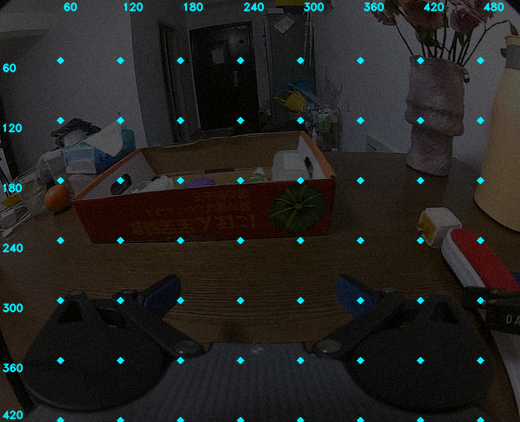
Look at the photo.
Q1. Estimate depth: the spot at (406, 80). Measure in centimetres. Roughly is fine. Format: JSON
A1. {"estimate_cm": 80}

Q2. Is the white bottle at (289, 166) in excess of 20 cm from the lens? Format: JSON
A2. {"estimate": true}

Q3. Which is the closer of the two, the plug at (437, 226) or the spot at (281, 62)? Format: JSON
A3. {"estimate": "plug at (437, 226)"}

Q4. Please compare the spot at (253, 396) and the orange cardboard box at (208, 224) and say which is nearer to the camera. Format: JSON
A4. {"estimate": "spot at (253, 396)"}

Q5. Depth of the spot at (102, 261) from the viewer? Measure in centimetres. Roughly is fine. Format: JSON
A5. {"estimate_cm": 26}

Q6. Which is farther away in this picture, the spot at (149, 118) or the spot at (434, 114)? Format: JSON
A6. {"estimate": "spot at (149, 118)"}

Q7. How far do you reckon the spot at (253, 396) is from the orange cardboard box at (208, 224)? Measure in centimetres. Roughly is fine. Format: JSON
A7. {"estimate_cm": 23}

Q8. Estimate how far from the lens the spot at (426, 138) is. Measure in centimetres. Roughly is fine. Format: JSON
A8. {"estimate_cm": 38}

